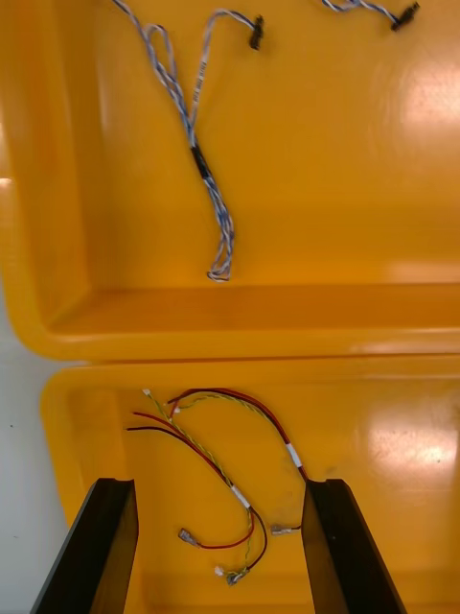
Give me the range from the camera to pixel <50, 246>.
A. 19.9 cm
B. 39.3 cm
A
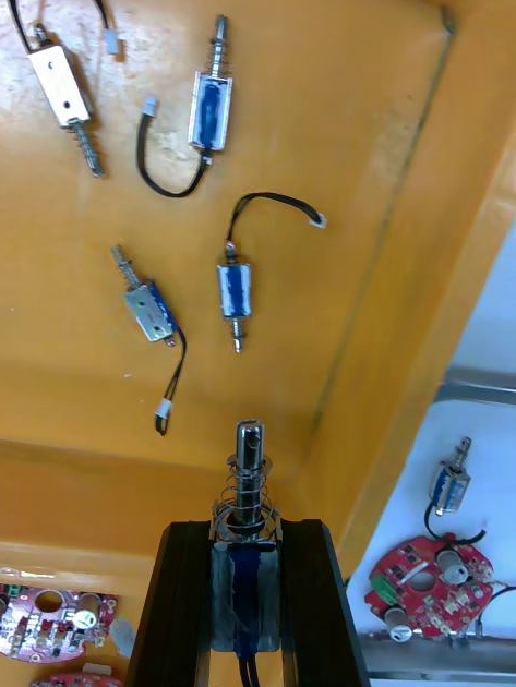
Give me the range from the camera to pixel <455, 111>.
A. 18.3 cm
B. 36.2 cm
A
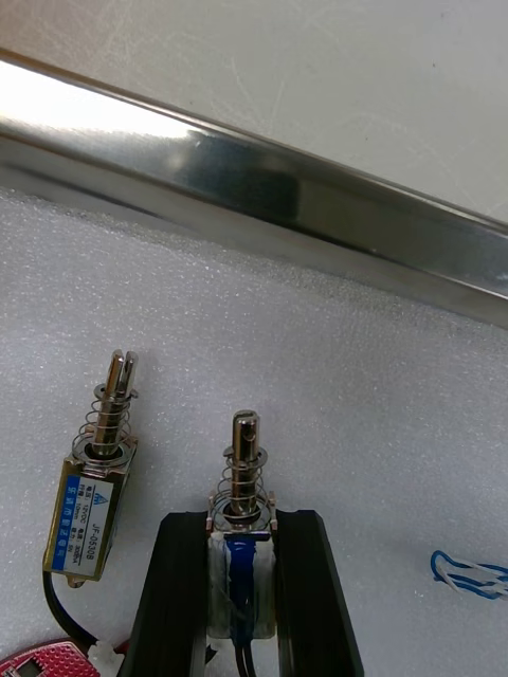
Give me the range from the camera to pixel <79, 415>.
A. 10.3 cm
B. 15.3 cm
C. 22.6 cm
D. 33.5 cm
A
